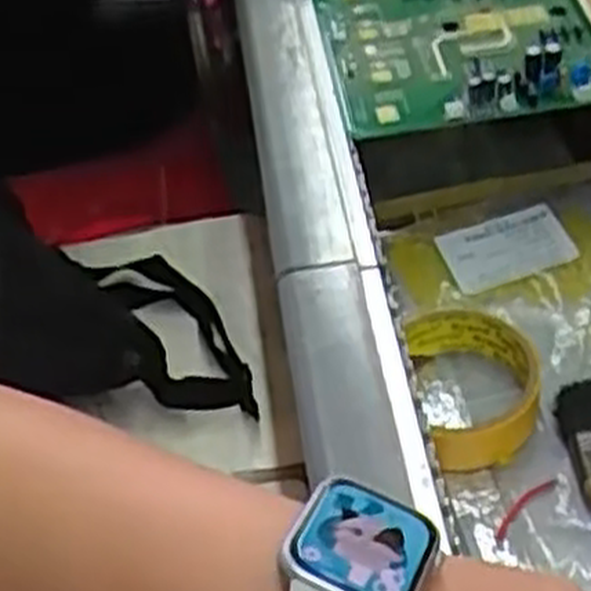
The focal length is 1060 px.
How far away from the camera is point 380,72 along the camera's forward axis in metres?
0.65

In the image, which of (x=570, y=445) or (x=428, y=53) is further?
(x=428, y=53)

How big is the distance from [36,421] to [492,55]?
1.358 feet

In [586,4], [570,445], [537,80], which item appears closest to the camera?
[570,445]

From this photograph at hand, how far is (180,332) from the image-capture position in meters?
0.83

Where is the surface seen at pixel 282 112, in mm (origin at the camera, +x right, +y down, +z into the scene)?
(-6, -102, 610)

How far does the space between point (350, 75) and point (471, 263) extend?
0.446 feet

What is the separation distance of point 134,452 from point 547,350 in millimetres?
336

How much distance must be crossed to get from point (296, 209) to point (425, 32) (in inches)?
8.08

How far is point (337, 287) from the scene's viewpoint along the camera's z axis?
0.50 meters

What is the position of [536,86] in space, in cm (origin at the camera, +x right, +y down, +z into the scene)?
(13.9, -12.0, 61.1)

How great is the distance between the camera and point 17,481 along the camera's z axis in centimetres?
30.3

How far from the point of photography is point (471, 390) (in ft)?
1.88

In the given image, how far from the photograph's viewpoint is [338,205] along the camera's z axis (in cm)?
55.1

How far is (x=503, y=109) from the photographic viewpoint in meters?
0.62

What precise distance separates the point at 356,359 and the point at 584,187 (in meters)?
0.28

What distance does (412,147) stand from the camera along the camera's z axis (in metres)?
0.72

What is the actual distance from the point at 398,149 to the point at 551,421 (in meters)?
0.25

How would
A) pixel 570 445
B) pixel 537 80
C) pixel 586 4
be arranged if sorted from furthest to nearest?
pixel 586 4 → pixel 537 80 → pixel 570 445

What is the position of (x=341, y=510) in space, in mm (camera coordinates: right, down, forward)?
(12, 57, 278)

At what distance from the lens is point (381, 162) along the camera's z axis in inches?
28.15

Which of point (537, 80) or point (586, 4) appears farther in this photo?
point (586, 4)
